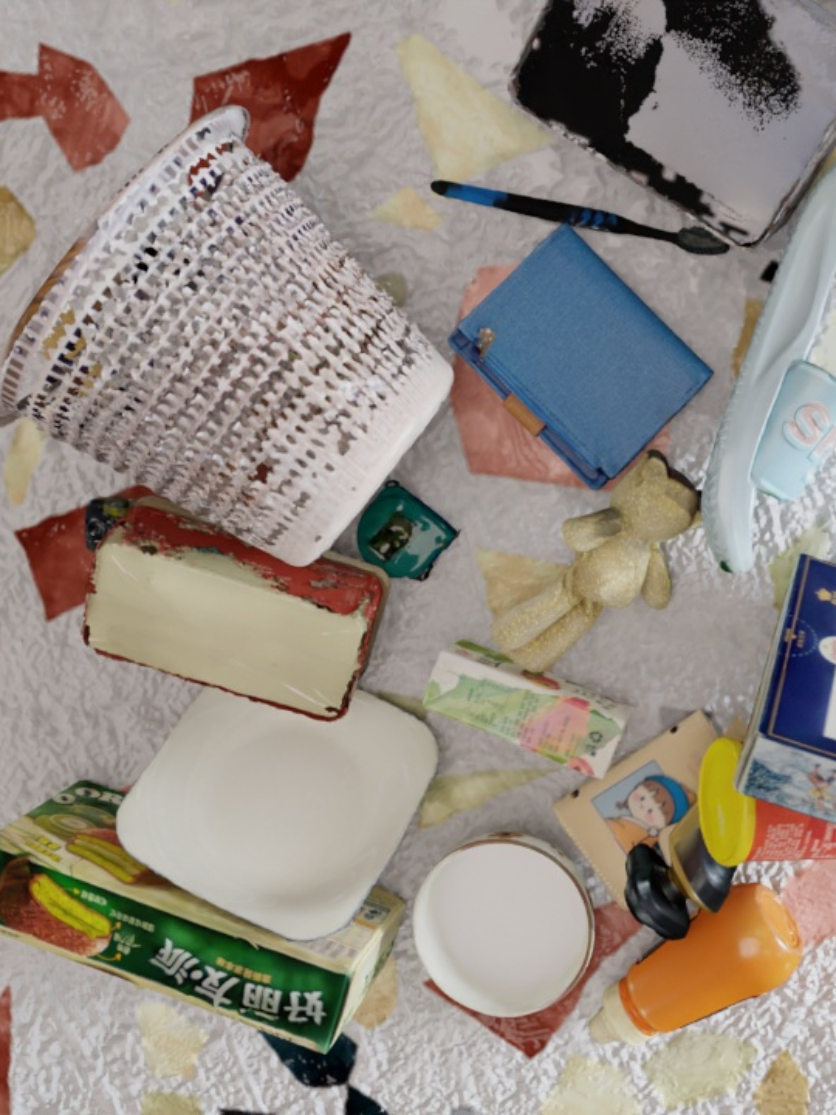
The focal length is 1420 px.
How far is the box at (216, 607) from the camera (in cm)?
86.5
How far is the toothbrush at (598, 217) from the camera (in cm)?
86.4
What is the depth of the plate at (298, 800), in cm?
88.9
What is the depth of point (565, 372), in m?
0.84
